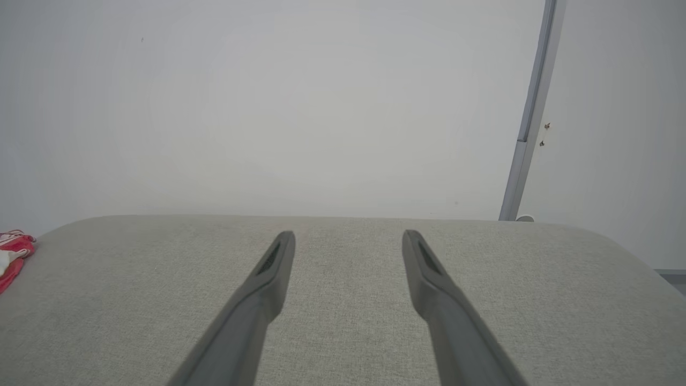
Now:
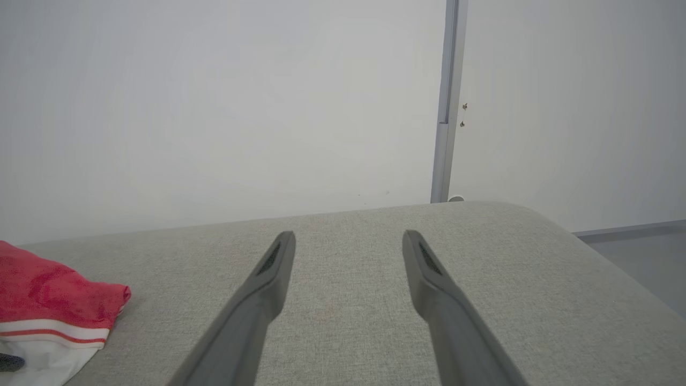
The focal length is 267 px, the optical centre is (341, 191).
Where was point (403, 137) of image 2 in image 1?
[478, 152]
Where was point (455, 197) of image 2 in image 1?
[524, 216]
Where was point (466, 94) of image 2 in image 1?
[549, 114]
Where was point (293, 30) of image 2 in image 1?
[385, 47]
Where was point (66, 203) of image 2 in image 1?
[175, 183]
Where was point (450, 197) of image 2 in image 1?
[519, 216]
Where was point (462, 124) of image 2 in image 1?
[542, 144]
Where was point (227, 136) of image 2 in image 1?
[313, 139]
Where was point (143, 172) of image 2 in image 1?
[240, 164]
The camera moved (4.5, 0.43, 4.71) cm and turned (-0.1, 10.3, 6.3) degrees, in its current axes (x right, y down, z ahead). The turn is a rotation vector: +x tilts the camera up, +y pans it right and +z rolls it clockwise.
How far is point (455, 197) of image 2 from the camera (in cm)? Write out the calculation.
Match in image 1: (524, 216)
Lens distortion: small
Without the rotation = (524, 216) rotated by (0.1, -10.3, -6.3) degrees = (462, 197)
Disparity in x = 462 − 455 = 7 px, too small to triangulate
Depth by eye ≈ 69.8 cm
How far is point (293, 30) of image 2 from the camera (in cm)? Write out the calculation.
Match in image 1: (385, 47)
Lens distortion: small
Without the rotation = (385, 47) rotated by (0.1, -10.3, -6.3) degrees = (321, 46)
Disparity in x = 321 − 293 = 28 px
Pixels from centre = 321 − 341 = -20 px
Depth = (focal length × move right − pixels from centre × move ahead) ÷ disparity = (267 × 4.5 − (-20) × 4.71) ÷ 28 = (1201.5 − (-94.2)) ÷ 28 = 1295.7 ÷ 28 = 46.3 cm
